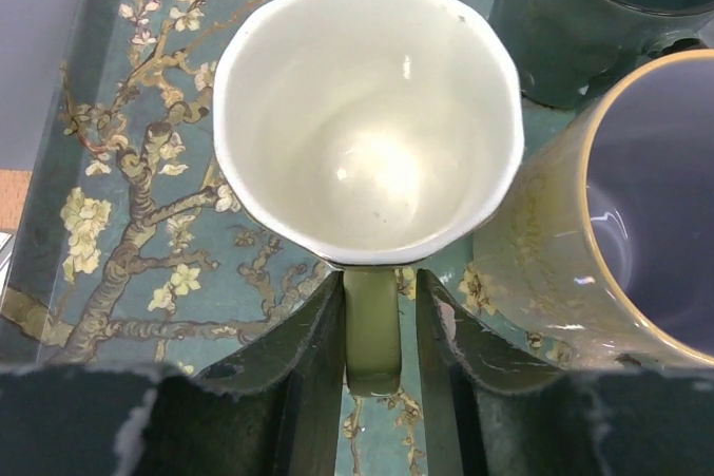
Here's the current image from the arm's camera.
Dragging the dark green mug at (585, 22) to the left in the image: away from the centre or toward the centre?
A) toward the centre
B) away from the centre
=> A
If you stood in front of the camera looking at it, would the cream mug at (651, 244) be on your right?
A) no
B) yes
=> A
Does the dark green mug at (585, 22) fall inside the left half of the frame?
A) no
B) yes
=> A
